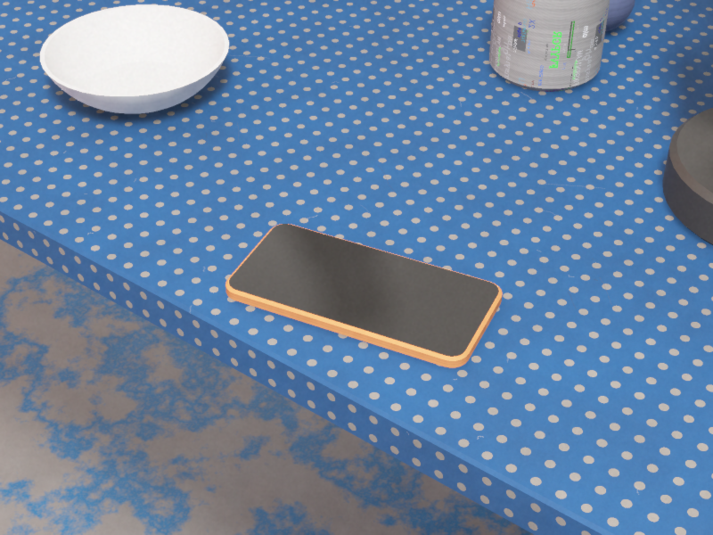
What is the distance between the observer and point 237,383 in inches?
67.50

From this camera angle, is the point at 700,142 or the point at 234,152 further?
the point at 234,152

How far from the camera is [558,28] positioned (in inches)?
33.38

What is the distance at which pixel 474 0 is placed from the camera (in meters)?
1.000

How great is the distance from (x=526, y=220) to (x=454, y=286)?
0.297 ft

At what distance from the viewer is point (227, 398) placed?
5.553 feet

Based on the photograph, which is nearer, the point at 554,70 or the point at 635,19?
the point at 554,70

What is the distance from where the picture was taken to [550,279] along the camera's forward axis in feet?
2.361

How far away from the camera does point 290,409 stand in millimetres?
1675

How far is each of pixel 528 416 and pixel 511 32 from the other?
340 millimetres

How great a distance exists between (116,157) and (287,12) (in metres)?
0.235

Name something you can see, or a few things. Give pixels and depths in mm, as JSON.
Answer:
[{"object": "phone", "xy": [366, 294], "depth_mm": 696}]

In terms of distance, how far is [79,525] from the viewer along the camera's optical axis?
4.981ft

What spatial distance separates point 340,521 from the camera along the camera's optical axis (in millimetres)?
1524

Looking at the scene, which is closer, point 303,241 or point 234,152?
point 303,241

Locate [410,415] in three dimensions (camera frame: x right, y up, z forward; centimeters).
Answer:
(2.8, -7.7, 63.3)

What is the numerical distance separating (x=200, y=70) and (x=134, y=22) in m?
0.072

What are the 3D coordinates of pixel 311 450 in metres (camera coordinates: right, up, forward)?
(-0.060, -0.245, 1.616)
